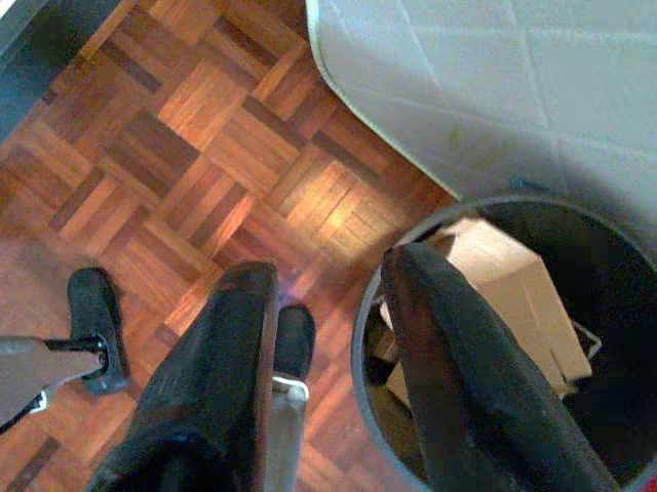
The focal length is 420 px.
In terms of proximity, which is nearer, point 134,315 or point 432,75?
point 432,75

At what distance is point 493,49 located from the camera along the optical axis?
0.309 metres

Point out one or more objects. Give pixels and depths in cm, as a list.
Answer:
- brown cardboard box (498, 288): 46.0 cm
- dark round bin (360, 338): 35.9 cm

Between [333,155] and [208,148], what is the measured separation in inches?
7.84

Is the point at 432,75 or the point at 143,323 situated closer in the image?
the point at 432,75

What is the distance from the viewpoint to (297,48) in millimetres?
667

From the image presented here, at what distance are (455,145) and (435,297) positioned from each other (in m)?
0.445

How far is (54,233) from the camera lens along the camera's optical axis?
0.670m

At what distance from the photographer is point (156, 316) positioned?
662 millimetres

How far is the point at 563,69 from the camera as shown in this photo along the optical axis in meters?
0.279

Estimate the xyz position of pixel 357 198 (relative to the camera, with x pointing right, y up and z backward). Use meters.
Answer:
(0.046, 0.069, -0.659)

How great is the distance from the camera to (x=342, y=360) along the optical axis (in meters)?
0.651

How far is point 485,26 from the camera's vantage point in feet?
0.969

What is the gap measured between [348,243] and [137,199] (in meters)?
0.346

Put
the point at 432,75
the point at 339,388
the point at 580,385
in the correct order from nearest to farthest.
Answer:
the point at 432,75 → the point at 580,385 → the point at 339,388

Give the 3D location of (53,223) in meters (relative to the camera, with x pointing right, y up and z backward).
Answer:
(-0.442, 0.030, -0.670)

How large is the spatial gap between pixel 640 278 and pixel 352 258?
0.378 meters

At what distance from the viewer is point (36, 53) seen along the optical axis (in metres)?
0.626
